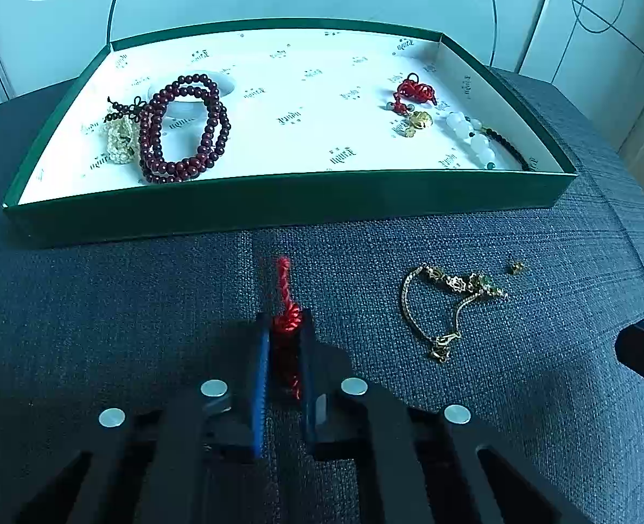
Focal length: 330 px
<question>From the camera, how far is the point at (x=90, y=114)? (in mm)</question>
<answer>187mm</answer>
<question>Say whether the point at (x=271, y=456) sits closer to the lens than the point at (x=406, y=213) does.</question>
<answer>yes</answer>
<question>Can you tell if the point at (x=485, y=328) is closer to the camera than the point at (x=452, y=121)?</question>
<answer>yes</answer>
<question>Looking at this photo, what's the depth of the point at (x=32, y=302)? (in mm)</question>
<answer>116mm</answer>
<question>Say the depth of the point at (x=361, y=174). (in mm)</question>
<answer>132mm</answer>
